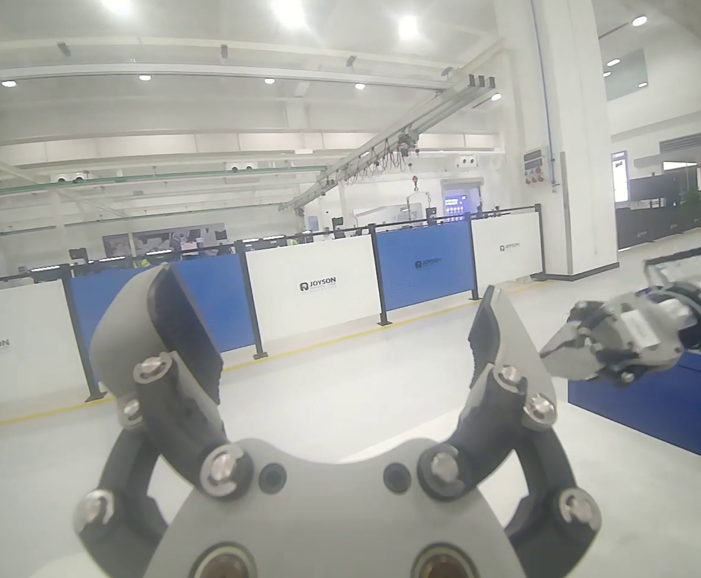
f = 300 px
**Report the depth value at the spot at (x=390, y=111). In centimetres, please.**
Looks like 557.1 centimetres.

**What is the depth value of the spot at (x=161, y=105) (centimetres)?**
It's roughly 435.8 centimetres from the lens.

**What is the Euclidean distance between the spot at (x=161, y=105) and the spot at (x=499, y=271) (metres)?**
It's about 5.789 metres.

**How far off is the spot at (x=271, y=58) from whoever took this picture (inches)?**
It's 148.6 inches away.

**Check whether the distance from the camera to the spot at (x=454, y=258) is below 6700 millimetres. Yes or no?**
yes

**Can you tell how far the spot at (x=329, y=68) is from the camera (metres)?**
About 4.061 metres from the camera.

